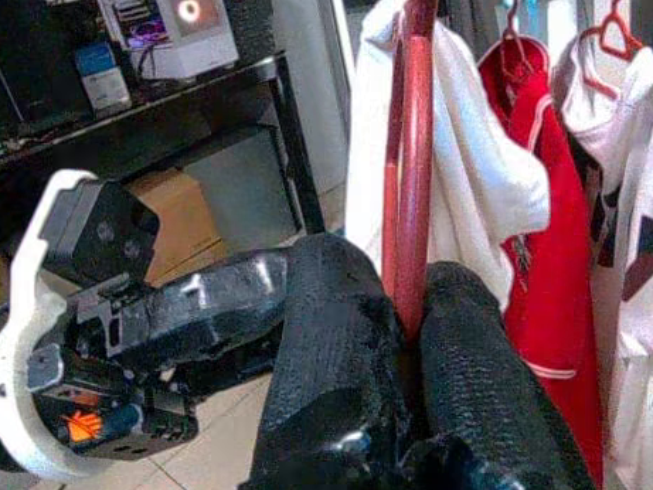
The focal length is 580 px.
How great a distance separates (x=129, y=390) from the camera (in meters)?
0.19

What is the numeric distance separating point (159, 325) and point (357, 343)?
0.12 m

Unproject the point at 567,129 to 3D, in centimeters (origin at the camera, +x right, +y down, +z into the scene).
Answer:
(25.1, -12.1, 58.2)

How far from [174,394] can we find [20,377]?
0.05 meters

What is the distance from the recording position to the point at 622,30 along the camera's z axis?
53.8cm

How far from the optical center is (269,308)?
0.16 m

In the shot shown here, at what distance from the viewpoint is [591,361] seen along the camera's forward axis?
63.1 cm

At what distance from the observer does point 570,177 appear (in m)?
0.54

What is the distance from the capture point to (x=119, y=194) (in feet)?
0.73

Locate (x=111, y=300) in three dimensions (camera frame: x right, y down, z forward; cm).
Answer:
(-7.2, 1.8, 19.3)

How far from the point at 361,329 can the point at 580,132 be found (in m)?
0.57

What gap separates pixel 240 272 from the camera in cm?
16.7

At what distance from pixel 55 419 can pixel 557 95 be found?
61.7 cm

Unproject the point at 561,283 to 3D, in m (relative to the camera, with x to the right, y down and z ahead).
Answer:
(0.234, 0.039, 0.561)

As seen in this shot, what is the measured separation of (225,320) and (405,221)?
0.10 metres

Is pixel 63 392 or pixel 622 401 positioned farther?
pixel 622 401

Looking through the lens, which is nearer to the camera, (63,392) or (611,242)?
(63,392)

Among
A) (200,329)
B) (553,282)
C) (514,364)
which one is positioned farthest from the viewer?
(553,282)

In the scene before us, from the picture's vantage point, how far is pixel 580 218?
542mm

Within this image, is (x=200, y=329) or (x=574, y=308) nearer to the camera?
(x=200, y=329)

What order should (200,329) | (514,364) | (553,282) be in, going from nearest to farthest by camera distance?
(514,364)
(200,329)
(553,282)

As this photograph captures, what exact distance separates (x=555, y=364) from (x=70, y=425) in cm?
51.5

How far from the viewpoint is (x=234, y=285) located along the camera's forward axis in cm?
16.6
